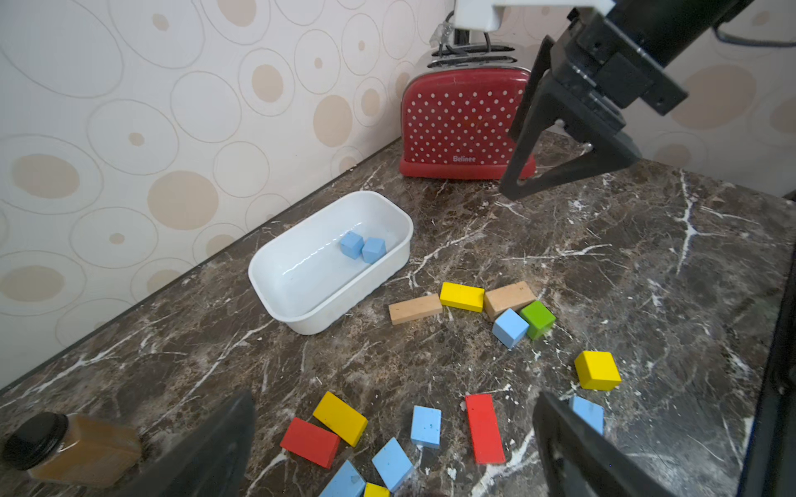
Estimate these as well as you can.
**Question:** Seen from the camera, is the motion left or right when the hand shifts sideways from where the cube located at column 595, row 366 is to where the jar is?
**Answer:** left

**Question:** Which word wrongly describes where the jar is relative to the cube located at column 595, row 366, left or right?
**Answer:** right

